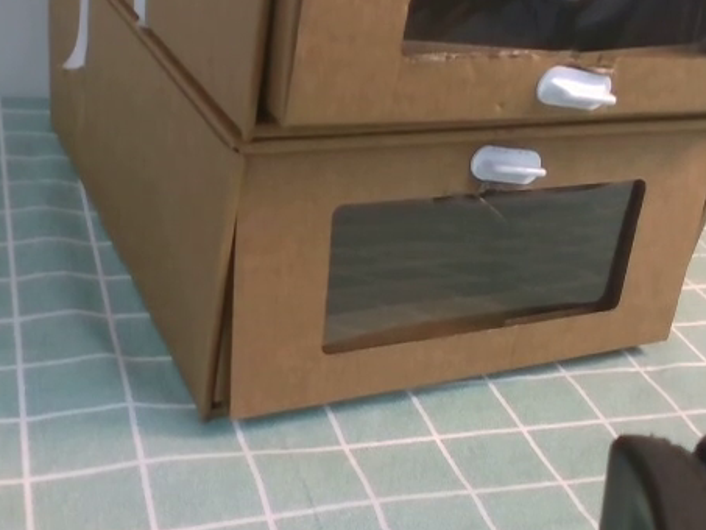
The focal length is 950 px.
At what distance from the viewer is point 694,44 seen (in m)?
0.426

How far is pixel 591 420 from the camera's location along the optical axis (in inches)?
18.93

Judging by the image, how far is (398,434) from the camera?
1.467 feet

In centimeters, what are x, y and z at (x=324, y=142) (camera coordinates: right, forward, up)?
(-1.1, 37.4, 4.8)

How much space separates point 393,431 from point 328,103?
17.1 cm

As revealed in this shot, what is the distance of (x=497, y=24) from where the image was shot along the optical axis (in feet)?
1.236

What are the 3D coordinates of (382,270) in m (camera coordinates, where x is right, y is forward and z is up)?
(0.014, 0.435, -0.003)

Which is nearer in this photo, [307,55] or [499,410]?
[307,55]

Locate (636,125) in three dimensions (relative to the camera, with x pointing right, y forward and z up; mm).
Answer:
(129, 443, 63)

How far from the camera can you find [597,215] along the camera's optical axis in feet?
1.572

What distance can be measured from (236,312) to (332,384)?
0.069 m

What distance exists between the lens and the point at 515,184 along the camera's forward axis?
43.7 centimetres

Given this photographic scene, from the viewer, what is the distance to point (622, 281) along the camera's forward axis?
50.3 cm

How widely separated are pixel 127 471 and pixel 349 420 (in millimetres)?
109

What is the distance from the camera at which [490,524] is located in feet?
1.328

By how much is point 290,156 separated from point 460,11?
84 mm

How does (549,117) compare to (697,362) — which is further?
(697,362)

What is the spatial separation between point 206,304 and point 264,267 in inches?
1.44

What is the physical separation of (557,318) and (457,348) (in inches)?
2.39

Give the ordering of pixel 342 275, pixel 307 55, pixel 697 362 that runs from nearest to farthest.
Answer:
1. pixel 307 55
2. pixel 342 275
3. pixel 697 362

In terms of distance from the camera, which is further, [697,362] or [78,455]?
[697,362]

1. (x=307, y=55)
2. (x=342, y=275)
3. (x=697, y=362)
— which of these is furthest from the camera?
(x=697, y=362)

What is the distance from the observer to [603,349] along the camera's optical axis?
1.715 feet
